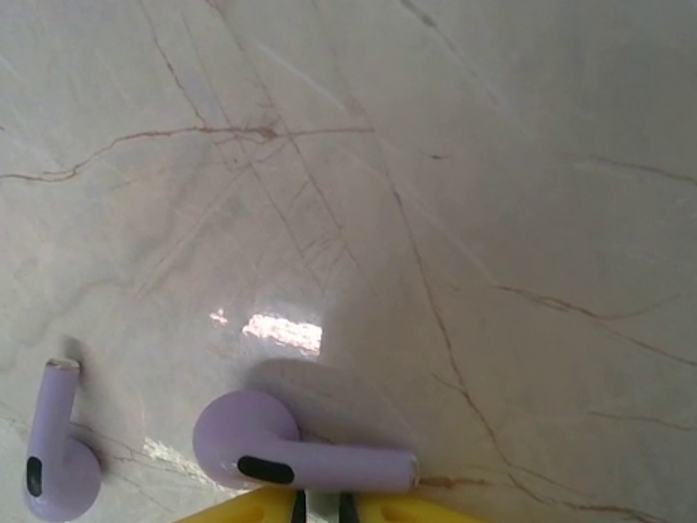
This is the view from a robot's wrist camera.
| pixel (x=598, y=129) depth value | 0.063 m |
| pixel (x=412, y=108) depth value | 0.069 m |
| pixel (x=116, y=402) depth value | 0.104 m |
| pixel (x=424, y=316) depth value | 0.076 m |
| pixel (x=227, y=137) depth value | 0.080 m |
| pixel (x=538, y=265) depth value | 0.069 m |
